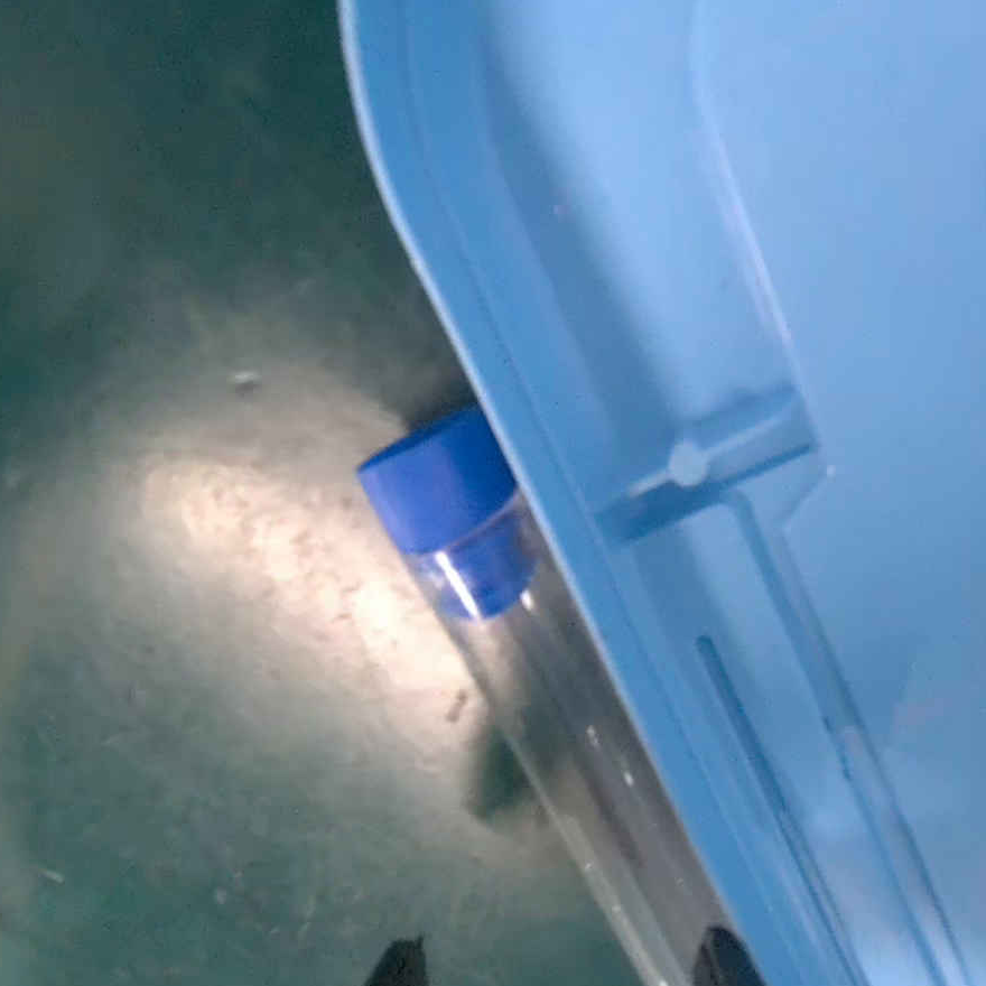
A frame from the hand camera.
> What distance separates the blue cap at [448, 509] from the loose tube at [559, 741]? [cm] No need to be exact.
4 cm
